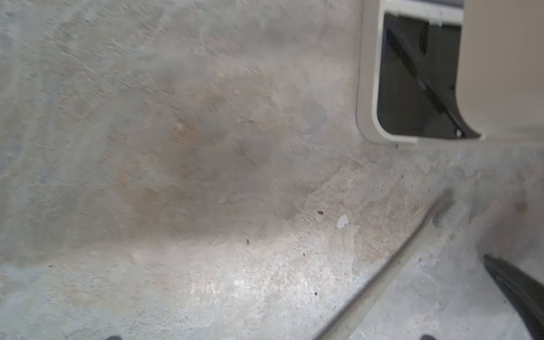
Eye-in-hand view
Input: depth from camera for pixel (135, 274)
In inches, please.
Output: Approximately 6.8 in.
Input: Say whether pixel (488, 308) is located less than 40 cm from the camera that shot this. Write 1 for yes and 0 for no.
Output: 1
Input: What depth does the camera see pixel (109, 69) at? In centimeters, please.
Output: It's roughly 16.2 cm from the lens.
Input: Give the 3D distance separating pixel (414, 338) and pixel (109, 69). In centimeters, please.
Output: approx 24.7 cm
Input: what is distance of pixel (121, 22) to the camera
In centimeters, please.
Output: It's about 16.2 cm away.
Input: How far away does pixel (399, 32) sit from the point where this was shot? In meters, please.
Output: Maybe 0.177 m.
